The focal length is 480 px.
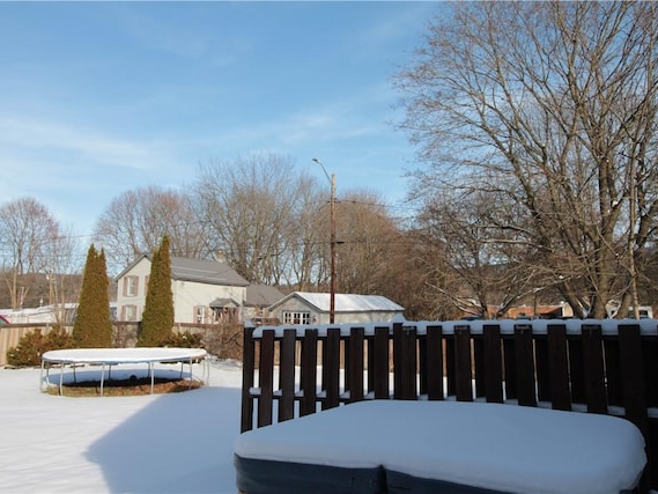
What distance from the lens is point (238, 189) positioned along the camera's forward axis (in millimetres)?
38690

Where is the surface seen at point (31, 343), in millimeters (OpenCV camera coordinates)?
(-10465, 3383, 17143)

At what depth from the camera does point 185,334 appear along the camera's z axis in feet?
60.5

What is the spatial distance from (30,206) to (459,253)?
1367 inches

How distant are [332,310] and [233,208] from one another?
74.1ft

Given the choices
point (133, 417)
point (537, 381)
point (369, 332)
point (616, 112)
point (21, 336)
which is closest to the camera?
point (537, 381)

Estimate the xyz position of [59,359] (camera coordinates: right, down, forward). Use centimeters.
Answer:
(-625, 261, 1129)

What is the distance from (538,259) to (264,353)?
11.4 m

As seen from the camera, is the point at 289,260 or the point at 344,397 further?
the point at 289,260

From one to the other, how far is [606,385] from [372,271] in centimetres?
3236

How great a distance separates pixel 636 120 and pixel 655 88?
83cm

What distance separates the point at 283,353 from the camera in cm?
420

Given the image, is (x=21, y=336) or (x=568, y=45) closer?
(x=568, y=45)

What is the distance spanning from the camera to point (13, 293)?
38.4 m

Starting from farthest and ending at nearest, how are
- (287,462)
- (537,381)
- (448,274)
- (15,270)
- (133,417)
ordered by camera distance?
(15,270)
(448,274)
(133,417)
(537,381)
(287,462)

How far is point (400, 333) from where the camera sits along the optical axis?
3.59 metres

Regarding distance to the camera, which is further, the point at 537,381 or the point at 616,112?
the point at 616,112

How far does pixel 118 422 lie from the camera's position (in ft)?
26.4

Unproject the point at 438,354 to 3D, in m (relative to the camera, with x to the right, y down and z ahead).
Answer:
(0.78, 0.76, 3.39)

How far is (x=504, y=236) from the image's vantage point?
46.5ft

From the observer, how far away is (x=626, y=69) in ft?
40.3

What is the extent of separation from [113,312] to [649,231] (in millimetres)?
46290

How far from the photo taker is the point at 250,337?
14.4ft
